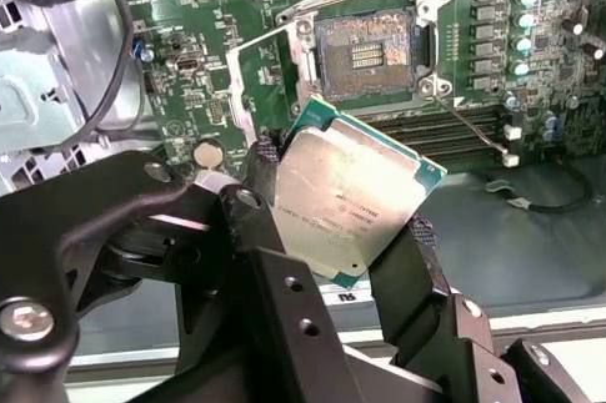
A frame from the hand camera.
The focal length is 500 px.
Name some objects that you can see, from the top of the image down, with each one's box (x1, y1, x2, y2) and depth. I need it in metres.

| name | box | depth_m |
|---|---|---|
| black cable | [97, 59, 146, 140] | 0.352 |
| black cable | [485, 160, 594, 215] | 0.327 |

